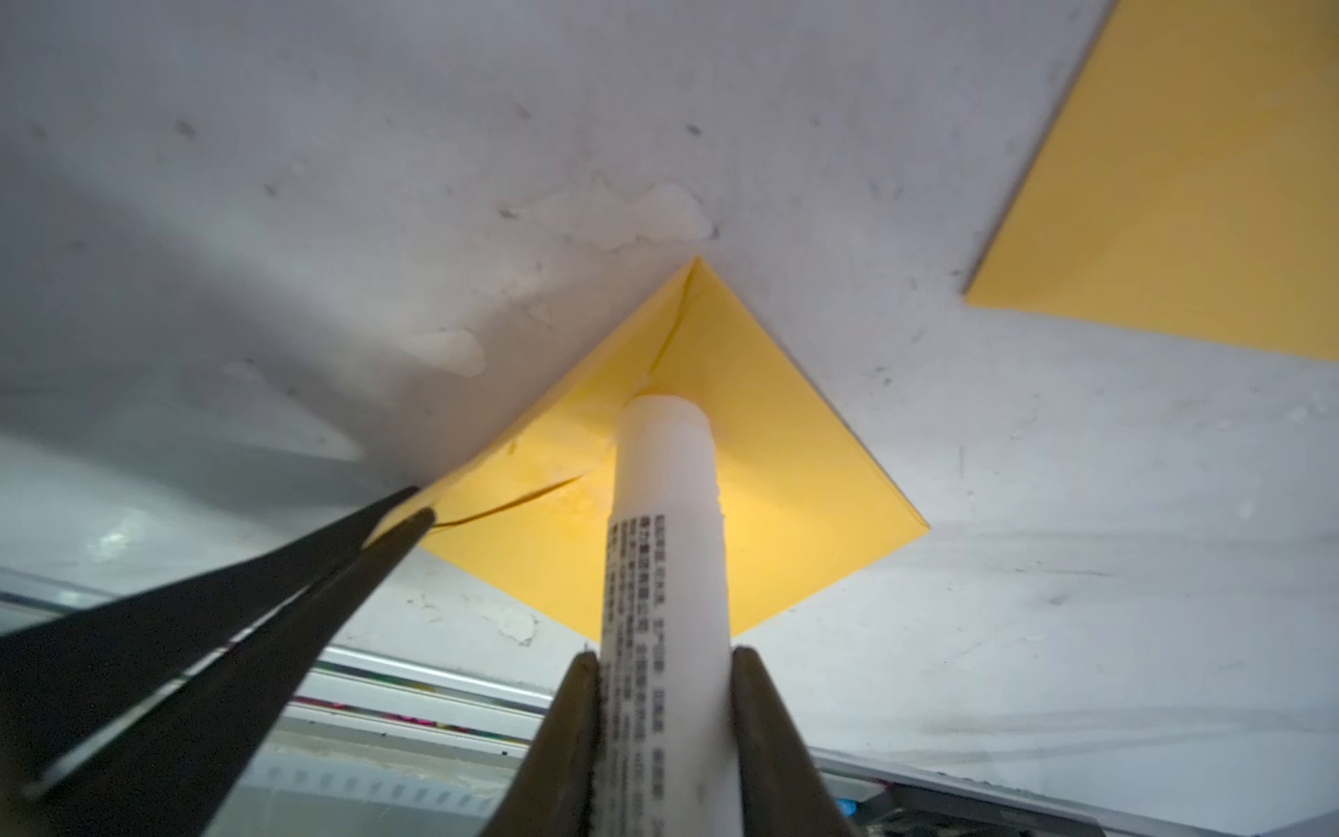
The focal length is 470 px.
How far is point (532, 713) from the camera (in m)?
0.199
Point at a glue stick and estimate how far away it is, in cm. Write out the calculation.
Location: (663, 507)
Endpoints: (602, 616), (729, 616)
Size in pixels = 729 - 602 = 127 px
True size ~ 2.3 cm
Depth = focal length * true size / size in pixels = 470 * 2.3 / 127 = 8.5 cm
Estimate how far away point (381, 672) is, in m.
0.176
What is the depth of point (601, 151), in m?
0.082
